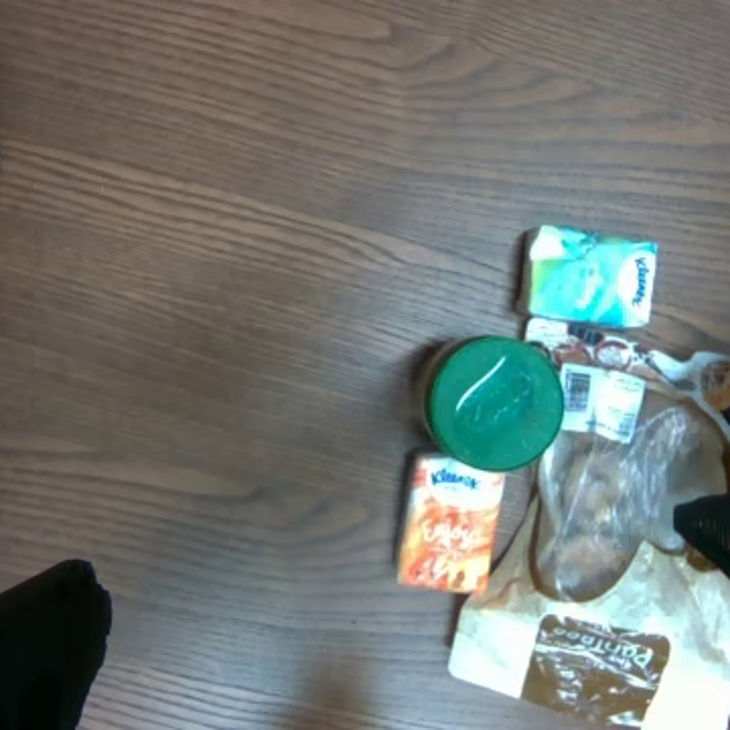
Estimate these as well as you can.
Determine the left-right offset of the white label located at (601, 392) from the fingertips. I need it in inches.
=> right: 4.2
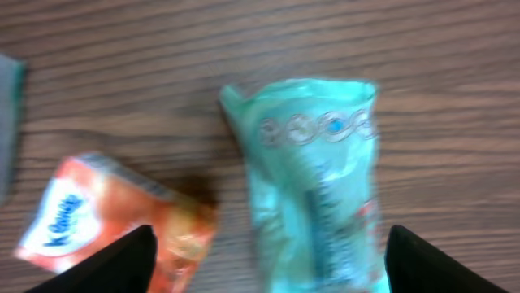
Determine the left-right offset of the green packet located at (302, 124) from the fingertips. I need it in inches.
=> right: 0.7
